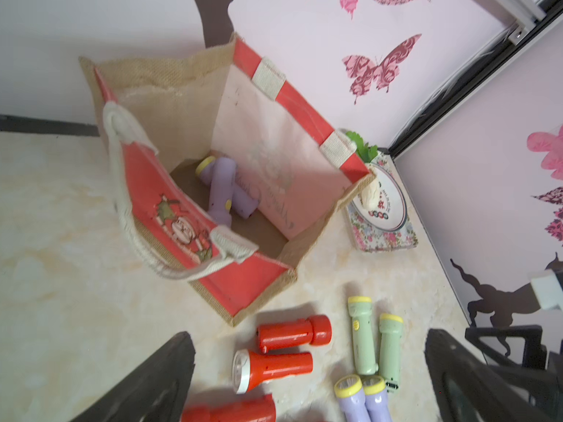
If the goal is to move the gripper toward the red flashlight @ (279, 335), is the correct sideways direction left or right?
left
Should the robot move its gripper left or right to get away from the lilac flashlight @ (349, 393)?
left
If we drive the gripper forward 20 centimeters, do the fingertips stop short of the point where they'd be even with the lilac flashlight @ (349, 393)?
no
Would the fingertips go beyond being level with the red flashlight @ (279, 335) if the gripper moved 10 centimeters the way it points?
no
